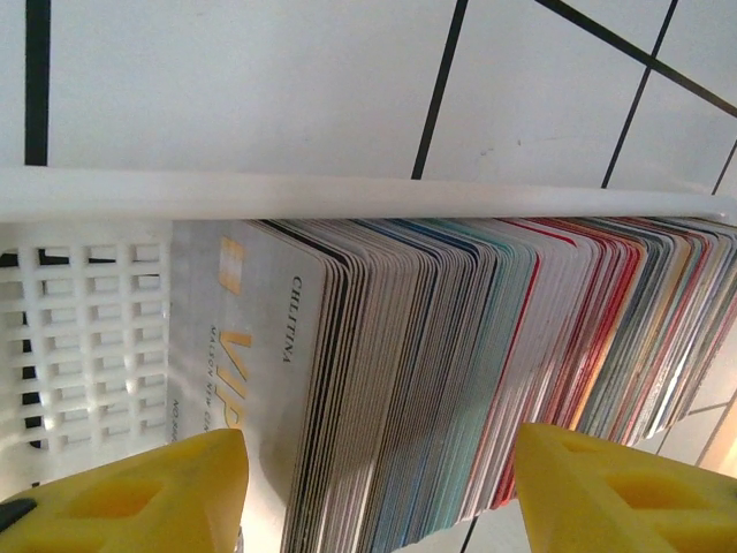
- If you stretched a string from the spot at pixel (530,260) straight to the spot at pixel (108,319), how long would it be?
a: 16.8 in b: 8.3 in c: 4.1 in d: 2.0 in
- c
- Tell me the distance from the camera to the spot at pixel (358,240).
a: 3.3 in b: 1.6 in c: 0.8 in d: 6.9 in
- a
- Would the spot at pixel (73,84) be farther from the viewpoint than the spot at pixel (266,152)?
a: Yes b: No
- b
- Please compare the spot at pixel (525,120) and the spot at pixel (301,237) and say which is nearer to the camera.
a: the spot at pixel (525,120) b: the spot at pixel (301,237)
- b
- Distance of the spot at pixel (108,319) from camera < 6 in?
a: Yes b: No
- a
